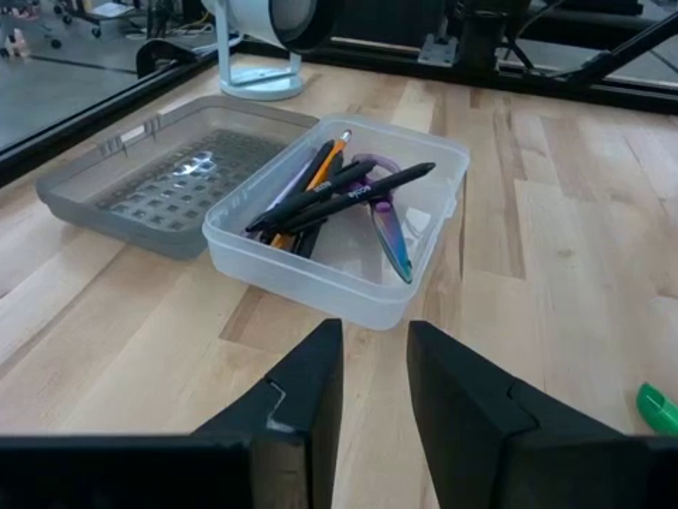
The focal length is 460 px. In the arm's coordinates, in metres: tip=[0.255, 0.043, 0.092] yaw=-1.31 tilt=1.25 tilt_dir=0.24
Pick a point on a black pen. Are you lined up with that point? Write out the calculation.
Black pen: at (312, 217)
Going straight down, the gripper lands: below the image
Error right in the image ~ -0.021 m
Error up in the image ~ 0.182 m
Image right, in the arm's axes = (cos(yaw), sin(yaw)) = (cos(-1.31), sin(-1.31)) = (0.258, -0.966)
Image up, in the arm's axes = (-sin(yaw), cos(yaw)) = (0.966, 0.258)
Move = error right * image right + error up * image up = -0.021 * (0.258, -0.966) + 0.182 * (0.966, 0.258) = (0.170, 0.067) m
Target = tip + move = (0.255, 0.043) + (0.170, 0.067) = (0.425, 0.110) m
Length of the move = sqrt(0.170**2 + 0.067**2) = 0.183 m
Lined up (within 0.02 m)? 0.183 >= 0.02, so no
